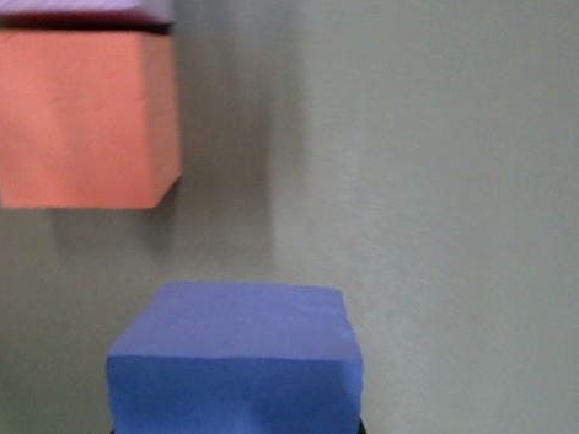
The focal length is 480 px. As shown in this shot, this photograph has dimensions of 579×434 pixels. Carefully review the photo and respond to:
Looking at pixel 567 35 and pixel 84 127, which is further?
pixel 567 35

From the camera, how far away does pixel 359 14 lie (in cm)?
21.4

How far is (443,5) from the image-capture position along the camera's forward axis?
21.5 centimetres

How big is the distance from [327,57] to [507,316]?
170 millimetres

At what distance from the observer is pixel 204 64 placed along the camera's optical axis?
0.218 meters

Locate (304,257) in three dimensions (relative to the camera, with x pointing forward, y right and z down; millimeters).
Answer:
(248, 8, 21)

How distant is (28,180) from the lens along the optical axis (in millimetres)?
172

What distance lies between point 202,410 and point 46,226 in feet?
0.562

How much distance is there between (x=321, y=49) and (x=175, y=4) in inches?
2.61

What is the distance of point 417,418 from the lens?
0.932 feet

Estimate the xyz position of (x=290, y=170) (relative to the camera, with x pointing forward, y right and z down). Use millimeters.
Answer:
(234, 0, -22)

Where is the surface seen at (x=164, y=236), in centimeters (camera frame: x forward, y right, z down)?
(24.1, -6.4, 1.0)

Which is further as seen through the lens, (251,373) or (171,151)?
(171,151)

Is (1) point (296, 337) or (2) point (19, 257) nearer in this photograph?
(1) point (296, 337)

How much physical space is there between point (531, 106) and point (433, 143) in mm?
48

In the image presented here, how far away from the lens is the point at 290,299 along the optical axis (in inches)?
5.65

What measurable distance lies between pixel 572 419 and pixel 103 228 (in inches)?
11.77

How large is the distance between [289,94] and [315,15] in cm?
3.5

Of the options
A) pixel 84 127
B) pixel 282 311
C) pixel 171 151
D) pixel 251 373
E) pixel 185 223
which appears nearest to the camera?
pixel 251 373

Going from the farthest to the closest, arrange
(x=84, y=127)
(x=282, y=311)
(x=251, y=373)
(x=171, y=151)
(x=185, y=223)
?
(x=185, y=223), (x=171, y=151), (x=84, y=127), (x=282, y=311), (x=251, y=373)

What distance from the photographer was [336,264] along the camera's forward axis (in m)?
0.250

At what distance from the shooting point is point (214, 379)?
10.4 centimetres

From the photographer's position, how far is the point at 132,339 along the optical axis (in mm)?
108
